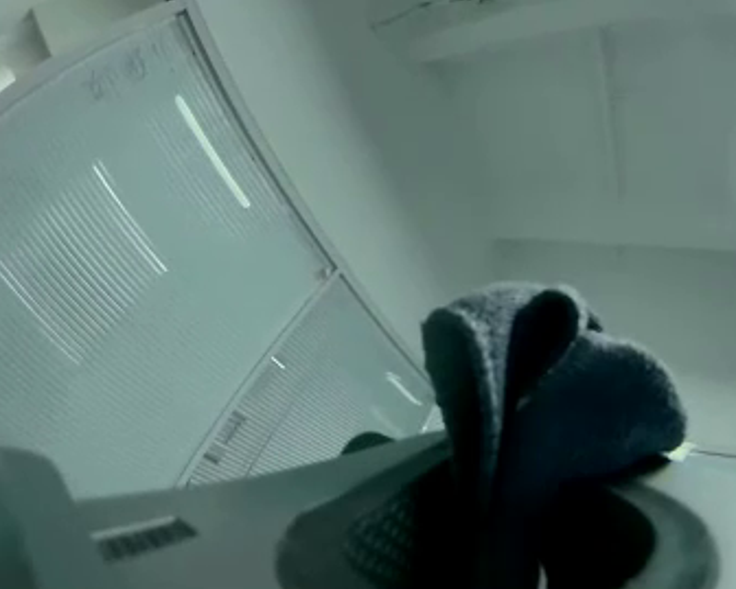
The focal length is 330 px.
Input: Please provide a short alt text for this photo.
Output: A tilted, dim view of a folded dark fabric item in front of large glass panels and a pale wall.
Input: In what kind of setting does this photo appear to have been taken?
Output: Indoors, in a room with glass panels
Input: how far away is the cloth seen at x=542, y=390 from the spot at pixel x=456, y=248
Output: 236 centimeters
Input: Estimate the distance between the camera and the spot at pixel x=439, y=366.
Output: 8 centimeters
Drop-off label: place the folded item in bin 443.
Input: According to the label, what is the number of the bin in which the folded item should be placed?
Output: Bin 443
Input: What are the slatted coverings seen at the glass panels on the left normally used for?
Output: Controlling light and privacy
